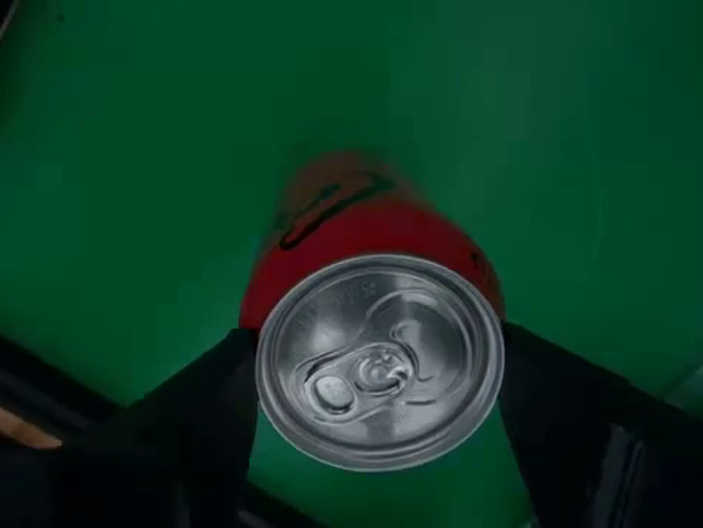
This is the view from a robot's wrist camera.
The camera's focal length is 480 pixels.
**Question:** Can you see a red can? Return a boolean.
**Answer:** True

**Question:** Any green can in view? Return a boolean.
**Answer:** False

